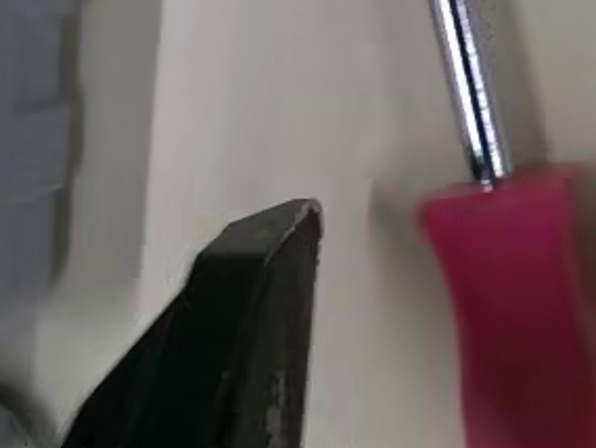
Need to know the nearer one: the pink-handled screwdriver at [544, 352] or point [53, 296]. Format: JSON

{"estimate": "pink-handled screwdriver at [544, 352]"}

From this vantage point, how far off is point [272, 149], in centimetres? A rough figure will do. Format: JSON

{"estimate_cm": 12}

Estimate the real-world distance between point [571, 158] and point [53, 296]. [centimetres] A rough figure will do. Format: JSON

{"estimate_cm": 8}

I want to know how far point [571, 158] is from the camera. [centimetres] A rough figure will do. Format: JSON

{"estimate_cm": 10}

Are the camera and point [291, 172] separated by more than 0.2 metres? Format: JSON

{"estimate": false}

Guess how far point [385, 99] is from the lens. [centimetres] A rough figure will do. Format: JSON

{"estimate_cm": 11}

